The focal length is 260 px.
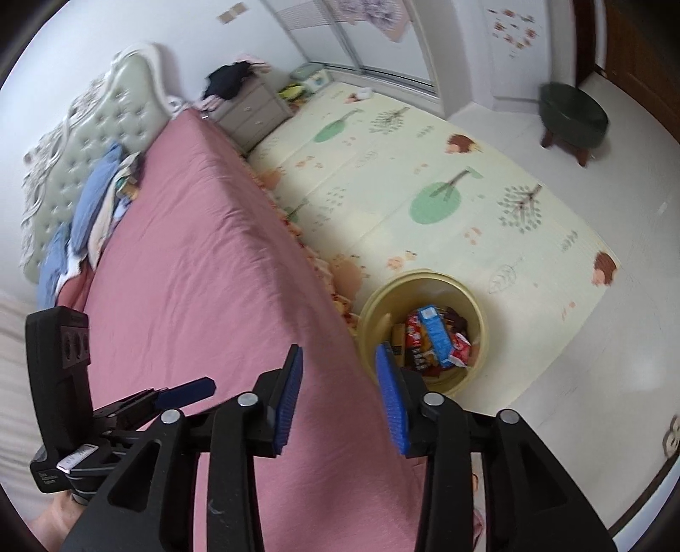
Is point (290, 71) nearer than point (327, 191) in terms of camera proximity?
No

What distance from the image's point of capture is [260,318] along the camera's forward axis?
39.1 centimetres

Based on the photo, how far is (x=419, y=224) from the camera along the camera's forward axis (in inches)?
34.57

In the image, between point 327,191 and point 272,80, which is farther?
point 272,80

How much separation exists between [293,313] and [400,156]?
0.904 metres

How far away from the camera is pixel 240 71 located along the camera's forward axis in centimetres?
102.3

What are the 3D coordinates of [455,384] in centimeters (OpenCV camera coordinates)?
(28.2, 24.2, 55.3)

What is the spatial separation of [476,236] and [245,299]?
740 millimetres

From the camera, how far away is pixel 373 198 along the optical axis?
0.991 meters

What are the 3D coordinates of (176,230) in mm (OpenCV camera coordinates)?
(-445, -150, 605)

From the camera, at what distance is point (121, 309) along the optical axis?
677mm

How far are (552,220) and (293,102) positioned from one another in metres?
1.664

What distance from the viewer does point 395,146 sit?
1028 millimetres

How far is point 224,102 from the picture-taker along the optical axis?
115.2cm

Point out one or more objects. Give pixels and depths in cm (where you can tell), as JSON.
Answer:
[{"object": "pink bed", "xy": [204, 276], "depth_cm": 47.9}, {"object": "blue carton", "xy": [435, 331], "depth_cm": 66.2}, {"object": "grey nightstand", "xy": [251, 111], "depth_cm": 128.3}, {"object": "tan round bin", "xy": [475, 309], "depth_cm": 48.8}, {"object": "dark green stool", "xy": [571, 113]}, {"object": "patterned play mat", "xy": [425, 178], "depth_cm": 92.0}]

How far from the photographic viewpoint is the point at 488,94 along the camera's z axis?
0.811 meters

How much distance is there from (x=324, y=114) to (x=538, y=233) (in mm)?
1318

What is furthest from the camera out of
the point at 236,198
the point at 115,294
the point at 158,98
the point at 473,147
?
the point at 158,98
